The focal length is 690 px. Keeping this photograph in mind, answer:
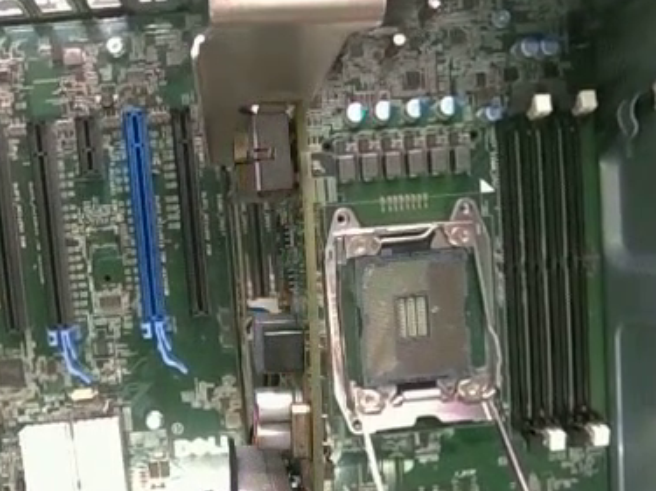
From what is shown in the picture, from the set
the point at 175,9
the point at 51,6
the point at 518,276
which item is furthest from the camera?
the point at 518,276

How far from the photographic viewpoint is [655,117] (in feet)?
0.987

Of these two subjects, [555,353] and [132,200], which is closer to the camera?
[132,200]

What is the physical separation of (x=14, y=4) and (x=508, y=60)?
21.2cm

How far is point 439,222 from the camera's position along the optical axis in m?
0.321

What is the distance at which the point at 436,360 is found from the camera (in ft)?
1.046

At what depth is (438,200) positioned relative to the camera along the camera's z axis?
12.66 inches

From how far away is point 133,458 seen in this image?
29.5 centimetres

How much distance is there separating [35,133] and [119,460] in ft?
0.479

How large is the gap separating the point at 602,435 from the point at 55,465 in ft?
0.799

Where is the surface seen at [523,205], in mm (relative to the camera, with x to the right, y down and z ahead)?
(87, -17, 327)

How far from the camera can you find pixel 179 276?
299 millimetres

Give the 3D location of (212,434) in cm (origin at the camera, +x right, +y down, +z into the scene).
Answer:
(-5.2, 8.5, 30.2)

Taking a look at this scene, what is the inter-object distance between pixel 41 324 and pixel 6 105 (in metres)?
0.096

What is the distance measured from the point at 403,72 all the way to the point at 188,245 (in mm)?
122

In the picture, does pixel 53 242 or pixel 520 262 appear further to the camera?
pixel 520 262

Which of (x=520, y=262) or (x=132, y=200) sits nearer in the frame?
(x=132, y=200)

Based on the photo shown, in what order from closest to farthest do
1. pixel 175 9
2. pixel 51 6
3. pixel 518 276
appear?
pixel 51 6 → pixel 175 9 → pixel 518 276

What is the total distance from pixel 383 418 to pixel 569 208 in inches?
4.98

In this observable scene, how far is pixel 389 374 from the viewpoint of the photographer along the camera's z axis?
12.38 inches

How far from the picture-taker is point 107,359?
29.4 cm

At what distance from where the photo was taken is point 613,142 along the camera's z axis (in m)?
0.326

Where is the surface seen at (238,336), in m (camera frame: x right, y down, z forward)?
(-0.040, 0.040, 0.301)
